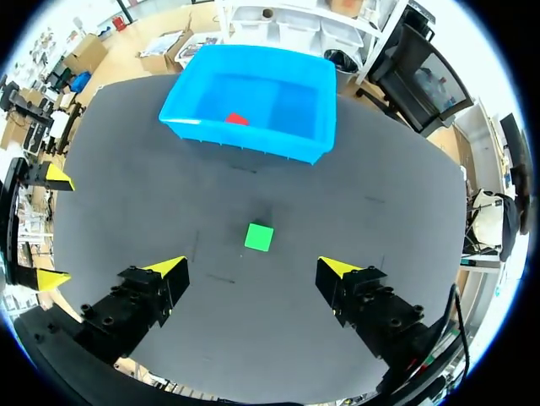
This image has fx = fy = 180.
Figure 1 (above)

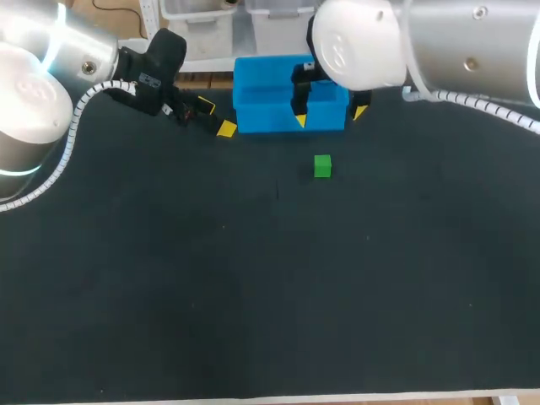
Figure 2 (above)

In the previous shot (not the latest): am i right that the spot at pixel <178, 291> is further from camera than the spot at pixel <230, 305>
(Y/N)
N
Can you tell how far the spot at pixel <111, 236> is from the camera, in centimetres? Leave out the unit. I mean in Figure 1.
24
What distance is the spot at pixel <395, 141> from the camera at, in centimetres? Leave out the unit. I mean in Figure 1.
26
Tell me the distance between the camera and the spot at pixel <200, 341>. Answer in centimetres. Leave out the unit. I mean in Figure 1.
21
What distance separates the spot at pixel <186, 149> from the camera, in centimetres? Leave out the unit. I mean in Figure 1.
26
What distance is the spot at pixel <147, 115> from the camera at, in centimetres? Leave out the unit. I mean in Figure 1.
27
